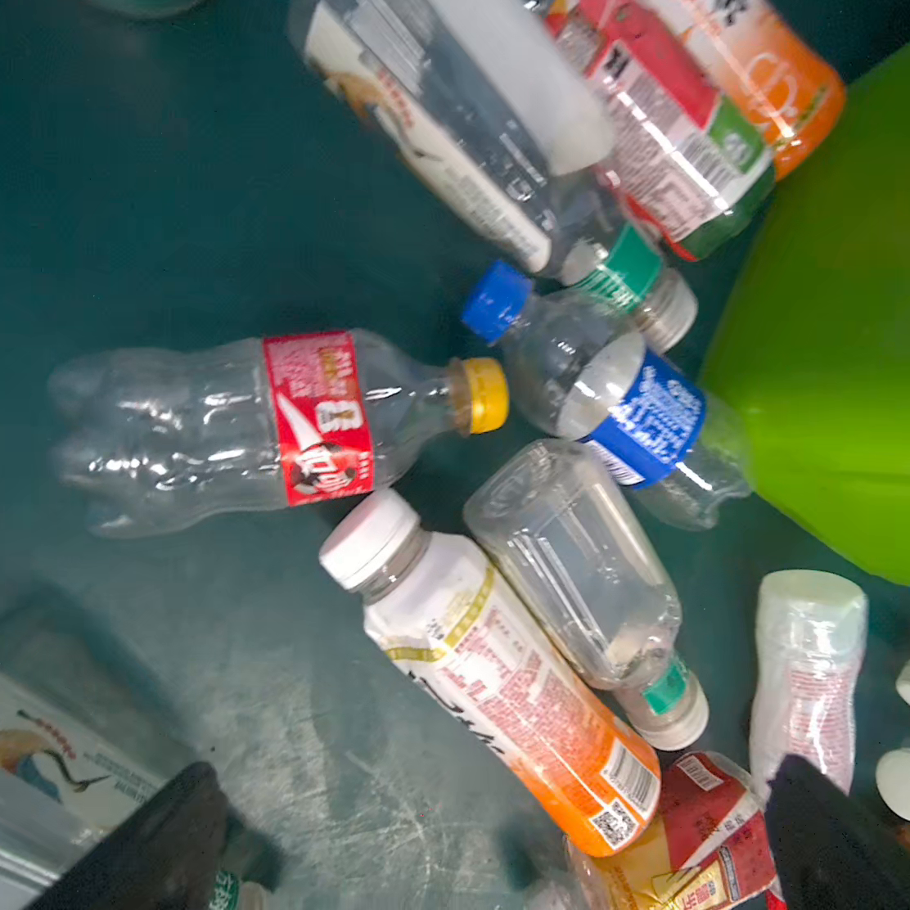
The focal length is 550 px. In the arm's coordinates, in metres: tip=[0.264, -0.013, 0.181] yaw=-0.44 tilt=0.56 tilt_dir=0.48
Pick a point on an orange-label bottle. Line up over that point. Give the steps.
Orange-label bottle: at (506, 676)
Where the gripper would land: (366, 592)
Error right in the image ≈ 0.053 m
Error up in the image ≈ -0.033 m
Image right, in the arm's axes = (cos(yaw), sin(yaw)) = (cos(-0.44), sin(-0.44)) = (0.905, -0.426)
Image up, in the arm's axes = (-sin(yaw), cos(yaw)) = (0.426, 0.905)
Move = error right × image right + error up × image up = 0.053 × (0.905, -0.426) + (-0.033) × (0.426, 0.905) = (0.034, -0.052) m
Target = tip + move = (0.264, -0.013) + (0.034, -0.052) = (0.298, -0.065) m
Length of the move = √(0.034² + (-0.052)²) = 0.062 m
Already lined up (within 0.02 m)? 0.062 ≥ 0.02, so no
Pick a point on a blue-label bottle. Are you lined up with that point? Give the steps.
Blue-label bottle: at (644, 422)
Where the gripper would land: (366, 592)
Error right in the image ≈ 0.116 m
Error up in the image ≈ 0.063 m
Image right, in the arm's axes = (cos(yaw), sin(yaw)) = (cos(-0.44), sin(-0.44)) = (0.905, -0.426)
Image up, in the arm's axes = (-sin(yaw), cos(yaw)) = (0.426, 0.905)
Move = error right × image right + error up × image up = 0.116 × (0.905, -0.426) + 0.063 × (0.426, 0.905) = (0.132, 0.008) m
Target = tip + move = (0.264, -0.013) + (0.132, 0.008) = (0.396, -0.005) m
Length of the move = √(0.132² + 0.008²) = 0.132 m
Lined up (within 0.02 m)? 0.132 ≥ 0.02, so no
